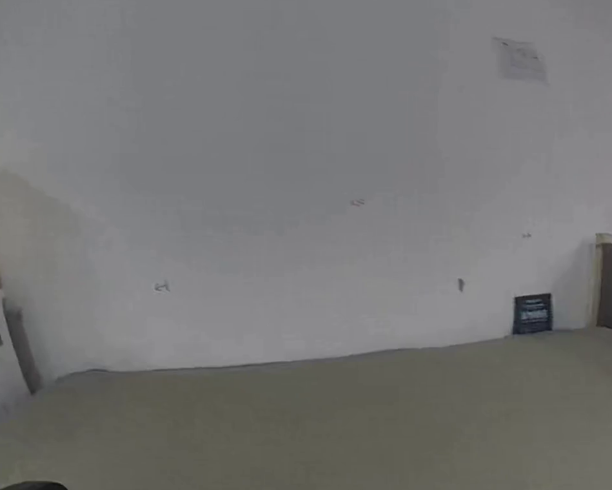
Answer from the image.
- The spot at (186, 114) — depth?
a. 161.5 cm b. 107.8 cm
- b
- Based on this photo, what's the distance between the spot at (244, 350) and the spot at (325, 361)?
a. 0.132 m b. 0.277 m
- b
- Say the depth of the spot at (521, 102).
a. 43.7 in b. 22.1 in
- a
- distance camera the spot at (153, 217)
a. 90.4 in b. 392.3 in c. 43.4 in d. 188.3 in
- c
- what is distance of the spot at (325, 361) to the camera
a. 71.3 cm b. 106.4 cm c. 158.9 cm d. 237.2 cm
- b
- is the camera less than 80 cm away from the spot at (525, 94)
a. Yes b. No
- b
